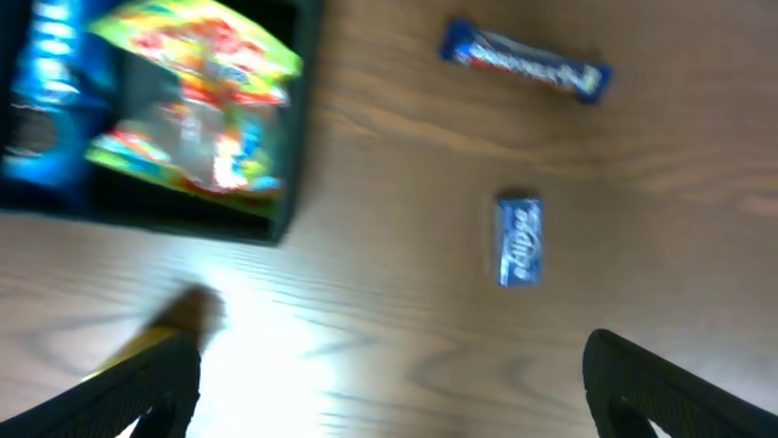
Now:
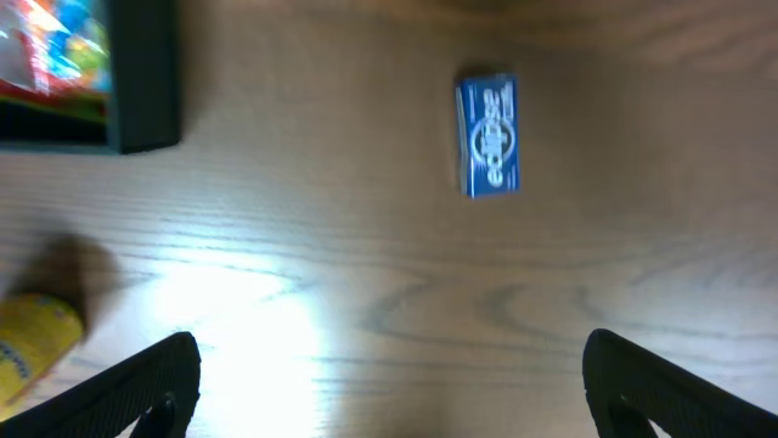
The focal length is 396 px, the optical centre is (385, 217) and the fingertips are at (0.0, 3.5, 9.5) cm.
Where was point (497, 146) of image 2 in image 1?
[524, 250]
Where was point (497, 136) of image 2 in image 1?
[525, 244]
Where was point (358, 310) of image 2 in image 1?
[405, 365]
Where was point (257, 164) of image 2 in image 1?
[344, 247]
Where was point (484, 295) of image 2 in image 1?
[505, 363]
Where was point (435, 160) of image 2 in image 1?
[475, 254]
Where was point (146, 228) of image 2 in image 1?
[257, 286]
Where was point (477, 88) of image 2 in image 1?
[511, 207]
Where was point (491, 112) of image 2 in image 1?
[521, 226]
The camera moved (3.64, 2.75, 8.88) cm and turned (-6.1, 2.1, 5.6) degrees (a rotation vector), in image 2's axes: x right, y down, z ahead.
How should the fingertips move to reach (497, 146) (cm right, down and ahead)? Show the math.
Same point in image 1: (524, 250)
Lens distortion: small
Corrected for the turn = (524, 250) rotated by (6.1, -2.1, -5.6) degrees = (508, 195)
Parallax in y = 195 - 146 = 49 px
Pixels from centre = 195 - 217 = -22 px
Depth = (focal length * move down - pixels from centre * move ahead) / parallax = (396 * 2.75 - (-22) * 8.88) / 49 = (1089 - (-195.36)) / 49 = 1284.36 / 49 = 26.2 cm
Right of the camera = (x - centre x) * depth / focal length = (497 - 385) * 26.2 / 396 = 7.4 cm
Down from the camera = (y - centre y) * depth / focal length = (146 - 217) * 26.2 / 396 = -4.7 cm
From the fingertips = (right, down, depth) - fingertips = (7.4, -4.7, 26.2) - (0.0, 3.5, 9.5) = (7.4, -8.2, 16.7) cm
Between the fingers? no
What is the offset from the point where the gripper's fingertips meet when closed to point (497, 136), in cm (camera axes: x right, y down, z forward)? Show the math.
Same point in image 1: (525, 244)
Lens distortion: small
Corrected for the turn = (525, 244) rotated by (6.1, -2.1, -5.6) degrees = (509, 189)
Parallax in y = 189 - 136 = 53 px
Pixels from centre = 189 - 217 = -28 px
Depth = (focal length * move down - pixels from centre * move ahead) / parallax = (396 * 2.75 - (-28) * 8.88) / 53 = (1089 - (-248.64)) / 53 = 1337.64 / 53 = 25.2 cm
Right of the camera = (x - centre x) * depth / focal length = (497 - 385) * 25.2 / 396 = 7.1 cm
Down from the camera = (y - centre y) * depth / focal length = (136 - 217) * 25.2 / 396 = -5.2 cm
From the fingertips = (right, down, depth) - fingertips = (7.1, -5.2, 25.2) - (0.0, 3.5, 9.5) = (7.1, -8.7, 15.7) cm
Between the fingers? no
